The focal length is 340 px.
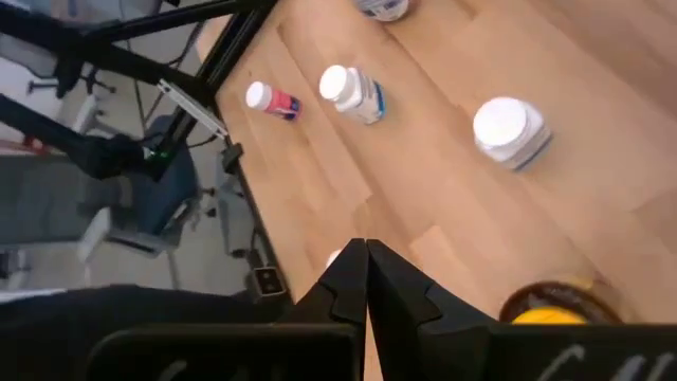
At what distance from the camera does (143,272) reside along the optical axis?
8.547 ft

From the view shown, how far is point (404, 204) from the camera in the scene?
40.2 cm

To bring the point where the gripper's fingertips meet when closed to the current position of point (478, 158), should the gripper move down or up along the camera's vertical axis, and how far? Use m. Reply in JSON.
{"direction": "up", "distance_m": 0.054}

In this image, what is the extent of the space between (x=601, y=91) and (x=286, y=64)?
1.440ft

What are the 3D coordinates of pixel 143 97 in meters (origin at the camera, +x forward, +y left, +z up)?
(3.189, 1.797, 0.883)

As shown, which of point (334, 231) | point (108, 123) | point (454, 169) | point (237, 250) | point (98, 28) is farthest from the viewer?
point (108, 123)

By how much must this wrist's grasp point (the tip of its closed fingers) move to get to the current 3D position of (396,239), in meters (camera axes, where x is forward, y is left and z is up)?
(0.294, -0.060, -0.037)

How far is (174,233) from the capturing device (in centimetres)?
152.9

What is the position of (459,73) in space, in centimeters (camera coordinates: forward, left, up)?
(37.9, -13.7, 13.2)

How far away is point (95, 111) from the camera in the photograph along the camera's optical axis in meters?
1.524

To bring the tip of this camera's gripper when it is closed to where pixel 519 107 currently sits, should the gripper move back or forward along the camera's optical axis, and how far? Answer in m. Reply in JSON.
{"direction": "forward", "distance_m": 0.147}

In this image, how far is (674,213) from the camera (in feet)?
0.843

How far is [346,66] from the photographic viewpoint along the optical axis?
0.488m

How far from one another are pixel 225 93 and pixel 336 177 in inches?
13.89

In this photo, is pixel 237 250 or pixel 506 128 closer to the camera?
pixel 506 128

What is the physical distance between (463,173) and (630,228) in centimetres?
14.4

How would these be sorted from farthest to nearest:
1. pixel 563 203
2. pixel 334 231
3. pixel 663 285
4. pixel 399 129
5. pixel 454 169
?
pixel 334 231
pixel 399 129
pixel 454 169
pixel 563 203
pixel 663 285

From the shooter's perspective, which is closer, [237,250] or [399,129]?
[399,129]

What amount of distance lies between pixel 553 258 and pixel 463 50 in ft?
0.770

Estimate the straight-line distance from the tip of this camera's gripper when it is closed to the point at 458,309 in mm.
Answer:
48

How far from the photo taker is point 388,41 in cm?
44.5

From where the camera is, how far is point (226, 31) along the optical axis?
26.44 inches

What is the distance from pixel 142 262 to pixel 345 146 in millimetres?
2708

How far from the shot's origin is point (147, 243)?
1432mm

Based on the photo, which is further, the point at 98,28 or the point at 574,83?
the point at 98,28

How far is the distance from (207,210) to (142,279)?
3.444 ft

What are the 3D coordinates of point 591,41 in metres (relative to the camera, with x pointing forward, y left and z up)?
(0.304, -0.228, 0.134)
